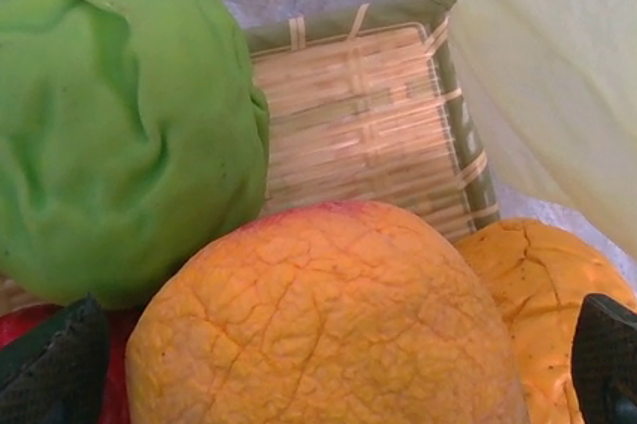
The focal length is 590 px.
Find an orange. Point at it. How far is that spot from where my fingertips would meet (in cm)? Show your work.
Where the fingertips would meet: at (341, 328), depth ~ 9.6 cm
Orange: at (326, 344), depth ~ 7.6 cm
Forward = object depth - fingertip depth = 7.6 - 9.6 = -2.0 cm
Right of the fingertips ~ -0.2 cm
Down from the fingertips ~ -0.5 cm
Distance = sqrt(forward**2 + right**2 + down**2) = sqrt((-2.0)**2 + (-0.2)**2 + (-0.5)**2) = 2.1 cm
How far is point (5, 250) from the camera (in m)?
0.095
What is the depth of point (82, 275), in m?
0.097
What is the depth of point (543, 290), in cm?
12.9
